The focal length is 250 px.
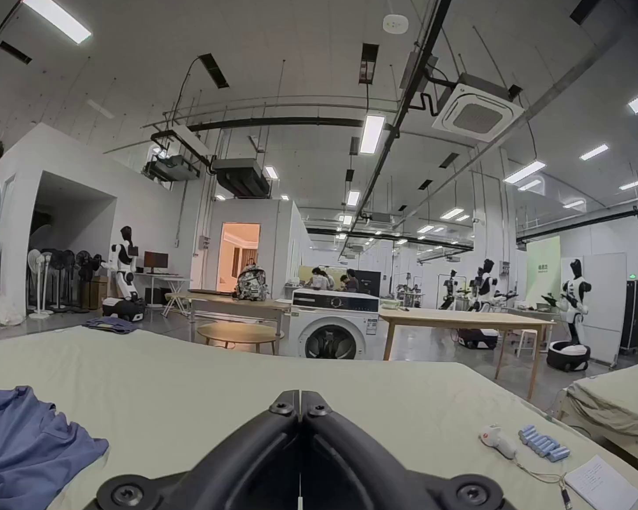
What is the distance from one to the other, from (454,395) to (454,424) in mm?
226

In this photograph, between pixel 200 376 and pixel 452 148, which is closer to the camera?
pixel 200 376

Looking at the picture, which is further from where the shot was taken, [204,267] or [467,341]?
[204,267]

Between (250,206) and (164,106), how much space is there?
384.6 centimetres

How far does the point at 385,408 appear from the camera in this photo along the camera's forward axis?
633mm

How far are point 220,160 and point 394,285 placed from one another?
6.674 meters

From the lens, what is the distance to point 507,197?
5.713 metres

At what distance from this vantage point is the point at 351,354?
1.616m

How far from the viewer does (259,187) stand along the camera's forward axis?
6.277 metres

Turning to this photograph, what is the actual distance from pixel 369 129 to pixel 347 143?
381.5cm

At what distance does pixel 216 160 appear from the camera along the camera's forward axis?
17.749 ft

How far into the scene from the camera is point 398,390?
30.39 inches

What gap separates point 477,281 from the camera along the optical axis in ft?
12.989

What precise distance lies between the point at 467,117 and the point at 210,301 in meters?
3.825

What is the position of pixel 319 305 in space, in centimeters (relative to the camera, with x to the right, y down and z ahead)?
(0.2, 33.0, 161.4)

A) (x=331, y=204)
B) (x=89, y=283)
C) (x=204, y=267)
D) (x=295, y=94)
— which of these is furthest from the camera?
(x=331, y=204)

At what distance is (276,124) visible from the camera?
4.208 metres

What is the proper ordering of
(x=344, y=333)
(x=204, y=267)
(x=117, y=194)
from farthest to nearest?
(x=204, y=267) > (x=117, y=194) > (x=344, y=333)

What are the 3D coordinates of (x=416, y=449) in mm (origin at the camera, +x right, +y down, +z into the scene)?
(235, 429, 420)

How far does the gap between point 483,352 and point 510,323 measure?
8.148 ft

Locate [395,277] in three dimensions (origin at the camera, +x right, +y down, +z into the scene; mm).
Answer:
(2670, 749, 8396)

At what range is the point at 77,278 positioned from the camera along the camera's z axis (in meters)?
3.327

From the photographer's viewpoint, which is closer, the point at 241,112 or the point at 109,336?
the point at 109,336
